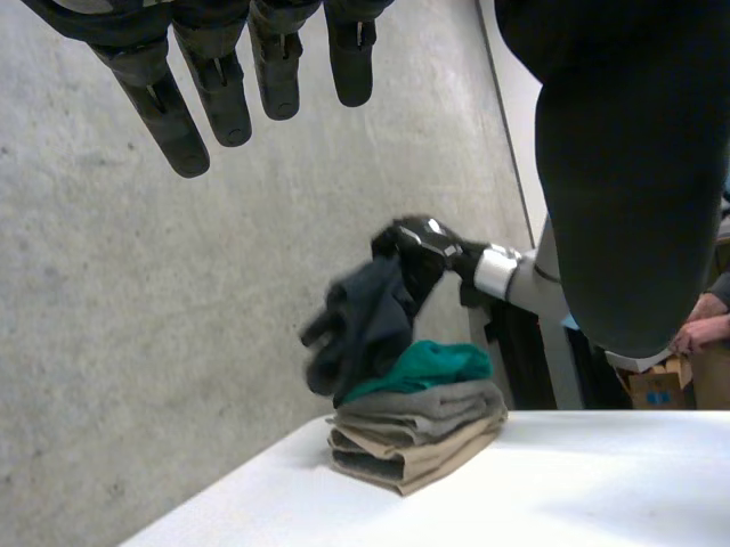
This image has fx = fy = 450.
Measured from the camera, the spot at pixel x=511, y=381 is 1.96 m away.
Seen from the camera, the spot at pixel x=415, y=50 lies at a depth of 1.77 m.
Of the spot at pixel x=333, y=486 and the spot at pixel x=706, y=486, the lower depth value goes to the spot at pixel x=706, y=486.
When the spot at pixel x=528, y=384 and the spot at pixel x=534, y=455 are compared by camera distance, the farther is the spot at pixel x=528, y=384.
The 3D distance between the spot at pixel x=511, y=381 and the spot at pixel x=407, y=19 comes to 1.56 m.
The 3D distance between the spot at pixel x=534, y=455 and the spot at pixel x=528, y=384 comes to 1.42 m.
